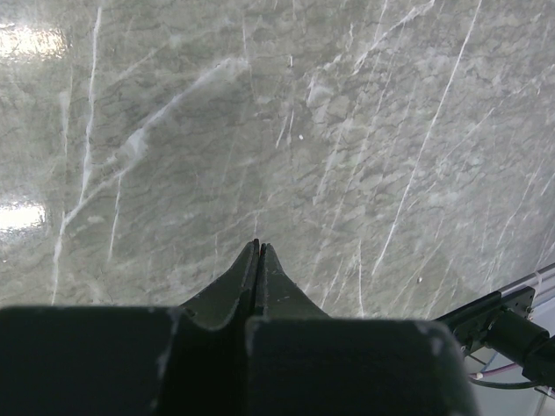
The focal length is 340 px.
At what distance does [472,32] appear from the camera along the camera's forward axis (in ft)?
1.066

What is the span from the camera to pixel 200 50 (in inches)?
8.53

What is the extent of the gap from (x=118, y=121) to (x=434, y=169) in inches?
11.80

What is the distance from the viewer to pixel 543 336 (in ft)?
1.487

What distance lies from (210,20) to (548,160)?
18.99 inches

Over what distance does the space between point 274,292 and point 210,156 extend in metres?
0.167

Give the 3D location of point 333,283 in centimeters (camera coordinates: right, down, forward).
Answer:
(5.4, 7.4, 33.7)

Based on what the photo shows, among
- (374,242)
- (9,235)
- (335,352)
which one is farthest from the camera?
(374,242)

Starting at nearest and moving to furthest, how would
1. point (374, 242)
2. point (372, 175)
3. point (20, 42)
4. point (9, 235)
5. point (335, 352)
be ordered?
point (335, 352) → point (20, 42) → point (9, 235) → point (372, 175) → point (374, 242)

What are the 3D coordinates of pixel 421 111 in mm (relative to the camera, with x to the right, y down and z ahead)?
(136, -91, 324)

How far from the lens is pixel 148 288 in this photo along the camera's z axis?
248 mm

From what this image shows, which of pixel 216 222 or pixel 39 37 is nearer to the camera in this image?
pixel 39 37

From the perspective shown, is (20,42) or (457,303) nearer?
(20,42)

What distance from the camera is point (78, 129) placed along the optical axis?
0.649ft

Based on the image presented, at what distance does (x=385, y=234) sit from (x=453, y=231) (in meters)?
0.113

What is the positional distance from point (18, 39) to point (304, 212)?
216 millimetres

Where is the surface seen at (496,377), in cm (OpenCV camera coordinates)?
(37.6, 29.2, 58.4)

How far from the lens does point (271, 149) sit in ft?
0.857

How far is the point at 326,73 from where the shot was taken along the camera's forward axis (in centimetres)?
26.4

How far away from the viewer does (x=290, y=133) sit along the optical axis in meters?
0.265

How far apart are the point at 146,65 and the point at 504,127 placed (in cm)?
38.9

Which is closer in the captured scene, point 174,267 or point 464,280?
point 174,267

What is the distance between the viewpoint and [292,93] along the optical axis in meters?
0.256
